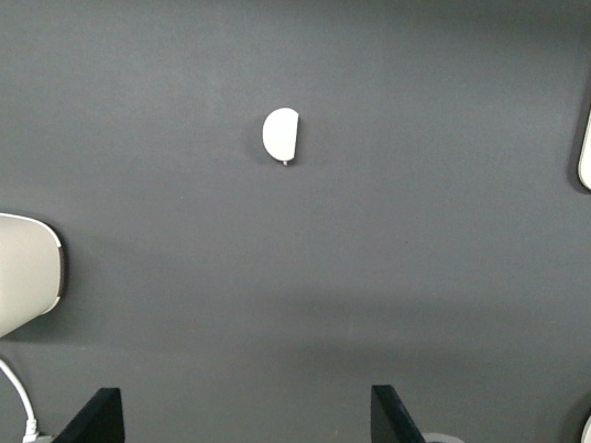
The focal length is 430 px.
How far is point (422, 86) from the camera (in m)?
0.54
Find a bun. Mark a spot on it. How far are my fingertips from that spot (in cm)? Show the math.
Where the fingertips would meet: at (248, 414), depth ~ 16.4 cm
Bun: at (282, 135), depth ~ 52.8 cm
Ahead = object depth - fingertip depth = 52.8 - 16.4 = 36.4 cm
Right of the fingertips ~ 1.9 cm
Down from the fingertips ~ -20.8 cm
Distance = sqrt(ahead**2 + right**2 + down**2) = sqrt(36.4**2 + 1.9**2 + (-20.8)**2) = 42.0 cm
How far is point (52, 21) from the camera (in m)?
0.53
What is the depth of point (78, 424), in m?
0.12
